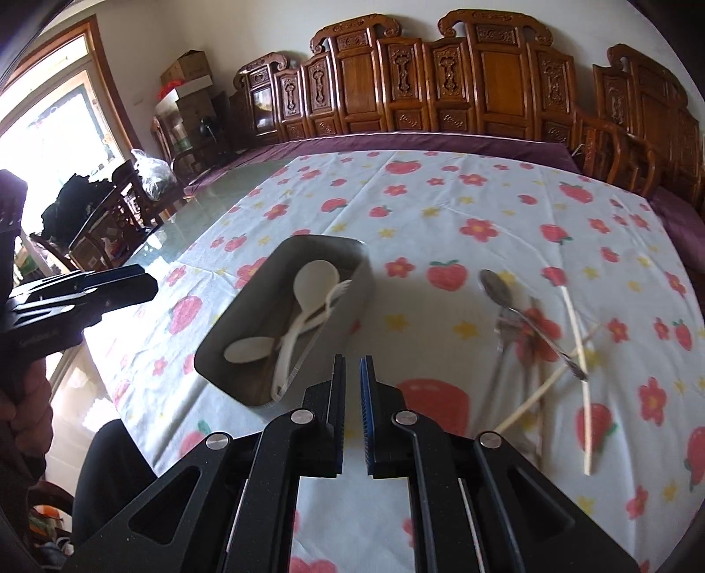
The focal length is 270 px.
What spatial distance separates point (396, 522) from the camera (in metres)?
0.154

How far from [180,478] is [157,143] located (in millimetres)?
2341

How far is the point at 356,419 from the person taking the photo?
0.223 metres

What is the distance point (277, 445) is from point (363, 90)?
148.5 cm

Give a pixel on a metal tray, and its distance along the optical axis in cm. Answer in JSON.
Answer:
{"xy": [323, 240], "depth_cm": 32.7}

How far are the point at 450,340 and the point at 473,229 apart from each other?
7.47 inches

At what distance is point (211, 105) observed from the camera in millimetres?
1442

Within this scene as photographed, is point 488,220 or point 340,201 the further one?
point 340,201

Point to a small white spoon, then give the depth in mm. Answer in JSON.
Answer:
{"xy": [246, 347], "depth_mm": 280}

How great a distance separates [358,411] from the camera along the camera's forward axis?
0.228 metres

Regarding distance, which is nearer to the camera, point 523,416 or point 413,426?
point 413,426

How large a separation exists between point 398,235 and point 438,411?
0.829ft

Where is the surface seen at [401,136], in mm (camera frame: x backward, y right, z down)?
(-1043, 224, -717)

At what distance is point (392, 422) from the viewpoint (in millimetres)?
78

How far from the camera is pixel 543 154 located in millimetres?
718

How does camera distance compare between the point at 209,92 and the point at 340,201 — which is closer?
the point at 340,201

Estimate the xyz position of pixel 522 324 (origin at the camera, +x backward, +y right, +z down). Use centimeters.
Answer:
(-24.1, 17.8, 2.8)

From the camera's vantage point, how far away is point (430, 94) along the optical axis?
943 mm

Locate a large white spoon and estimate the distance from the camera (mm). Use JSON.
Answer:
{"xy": [315, 279], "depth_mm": 319}

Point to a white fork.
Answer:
(330,299)

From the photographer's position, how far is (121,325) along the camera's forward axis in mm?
415
